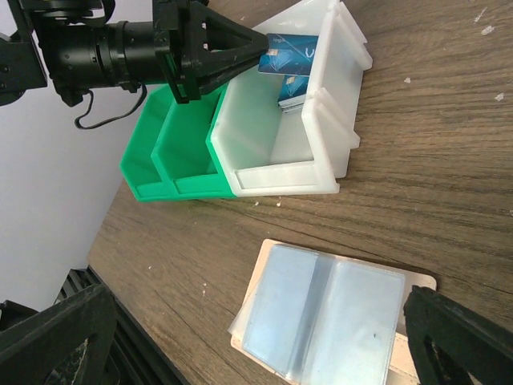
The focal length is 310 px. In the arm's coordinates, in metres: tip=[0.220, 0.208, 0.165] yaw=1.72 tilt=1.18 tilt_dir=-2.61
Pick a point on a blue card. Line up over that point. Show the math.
Blue card: at (289, 56)
Where the gripper would land: (428, 353)
Gap right in the image ≈ -0.033 m
Gap up in the image ≈ 0.258 m
Image right, in the arm's axes = (cos(yaw), sin(yaw)) = (cos(1.72), sin(1.72)) = (-0.149, 0.989)
Image up, in the arm's axes = (-sin(yaw), cos(yaw)) = (-0.989, -0.149)
Move = gap right · image right + gap up · image up = -0.033 · (-0.149, 0.989) + 0.258 · (-0.989, -0.149) = (-0.250, -0.071) m
New position = tip + move = (0.220, 0.208) + (-0.250, -0.071) = (-0.030, 0.137) m
Length of the move = √((-0.250)² + (-0.071)²) = 0.260 m
Already lined up (within 0.02 m)? 0.260 ≥ 0.02, so no
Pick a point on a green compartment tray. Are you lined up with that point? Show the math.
Green compartment tray: at (170, 162)
Where the gripper would land: (428, 353)
Gap right in the image ≈ -0.229 m
Gap up in the image ≈ 0.232 m
Image right, in the arm's axes = (cos(yaw), sin(yaw)) = (cos(1.72), sin(1.72)) = (-0.149, 0.989)
Image up, in the arm's axes = (-sin(yaw), cos(yaw)) = (-0.989, -0.149)
Move = gap right · image right + gap up · image up = -0.229 · (-0.149, 0.989) + 0.232 · (-0.989, -0.149) = (-0.195, -0.261) m
New position = tip + move = (0.220, 0.208) + (-0.195, -0.261) = (0.025, -0.053) m
Length of the move = √((-0.195)² + (-0.261)²) = 0.326 m
Lined up (within 0.02 m)? 0.326 ≥ 0.02, so no
